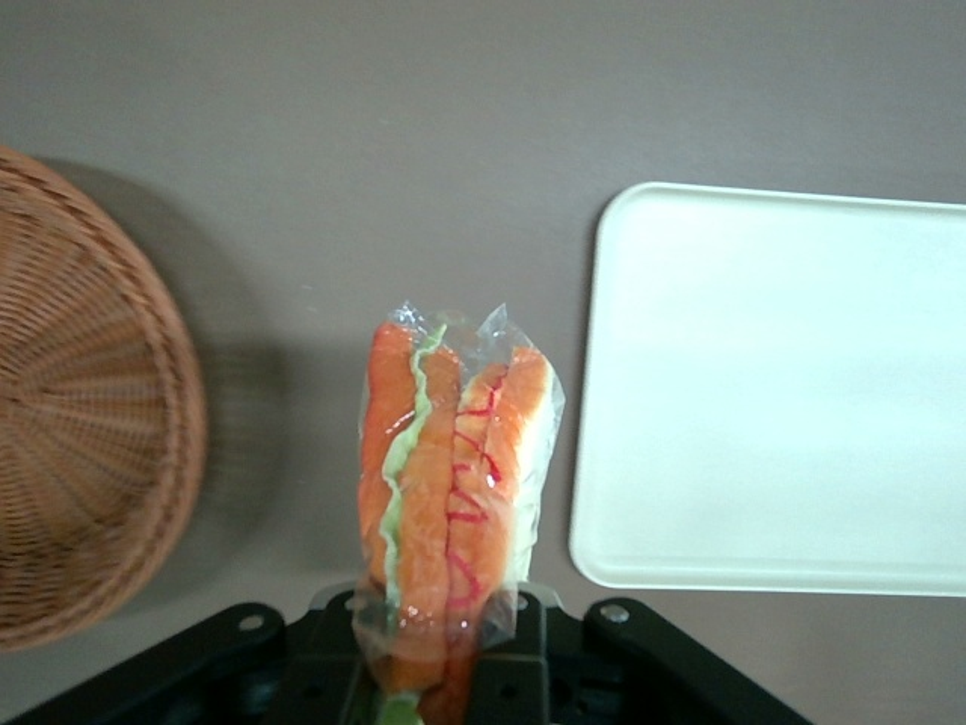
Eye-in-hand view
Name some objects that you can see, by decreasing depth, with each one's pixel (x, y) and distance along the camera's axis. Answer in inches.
1. white tray: [775, 393]; 15.2 in
2. brown wicker basket: [103, 423]; 14.0 in

